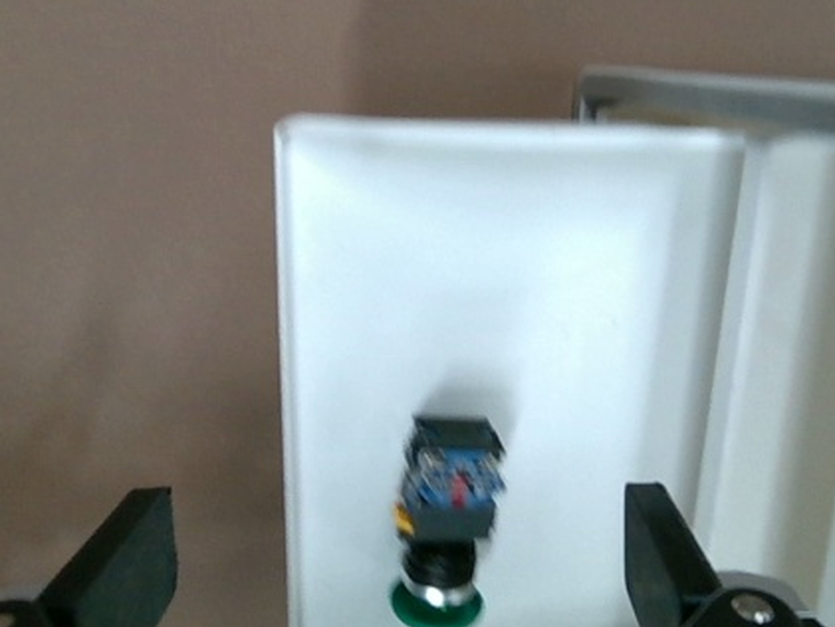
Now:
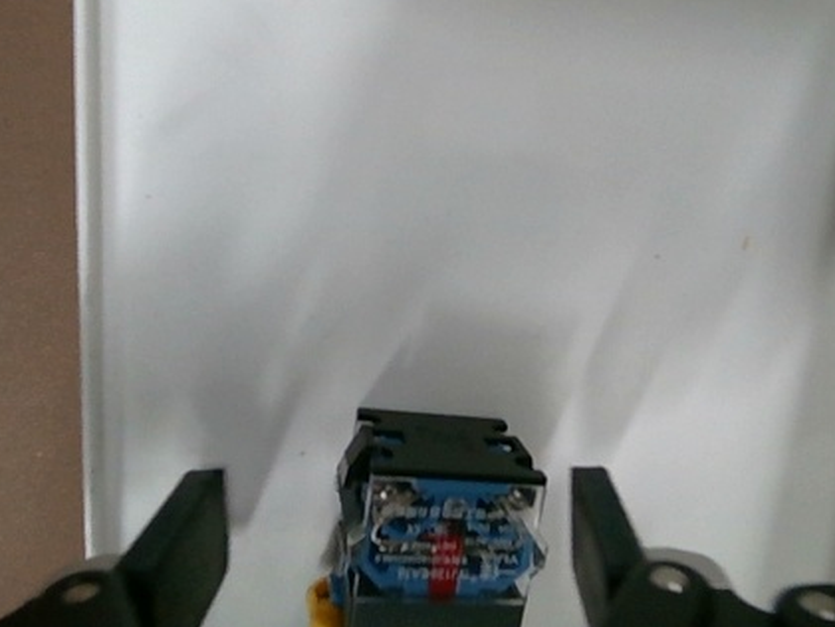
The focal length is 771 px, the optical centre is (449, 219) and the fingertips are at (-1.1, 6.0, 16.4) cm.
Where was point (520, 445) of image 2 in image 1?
[493, 430]
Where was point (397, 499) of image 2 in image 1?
[433, 459]
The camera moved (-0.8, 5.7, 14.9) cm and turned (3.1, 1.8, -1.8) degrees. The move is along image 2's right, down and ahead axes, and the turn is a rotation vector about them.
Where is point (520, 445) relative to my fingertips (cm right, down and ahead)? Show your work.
In image 1: (493, 430)
Lens distortion: small
Corrected for the turn = (493, 430) rotated by (-3.1, -1.8, 1.8) degrees = (462, 476)
Disparity in x = 462 - 520 = -58 px
Pixels from centre = 462 - 449 = 13 px
Depth = (focal length · move right - pixels from centre · move ahead) / disparity = (771 · (-0.8) - 13 · 14.9) / (-58) = (-616.8 - 193.7) / (-58) = -810.5 / (-58) = 14.0 cm
Right of the camera = (x - centre x) · depth / focal length = (520 - 449) · 14.0 / 771 = 1.3 cm
Down from the camera = (y - centre y) · depth / focal length = (445 - 219) · 14.0 / 771 = 4.1 cm
Offset = (right, down, depth) - fingertips = (1.3, 4.1, 14.0) - (-1.1, 6.0, 16.4) = (2.4, -1.9, -2.4) cm
Between the fingers? no
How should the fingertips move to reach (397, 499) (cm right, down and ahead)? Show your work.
In image 1: (433, 459)
Lens distortion: small
Corrected for the turn = (433, 459) rotated by (-3.1, -1.8, 1.8) degrees = (400, 505)
Disparity in y = 505 - 499 = 6 px, too small to triangulate
Depth ≈ 13.3 cm
Right of the camera = (x - centre x) · depth / focal length = (397 - 449) · 13.3 / 771 = -0.9 cm
Down from the camera = (y - centre y) · depth / focal length = (499 - 219) · 13.3 / 771 = 4.8 cm
Offset = (right, down, depth) - fingertips = (-0.9, 4.8, 13.3) - (-1.1, 6.0, 16.4) = (0.2, -1.2, -3.1) cm
Between the fingers? maybe
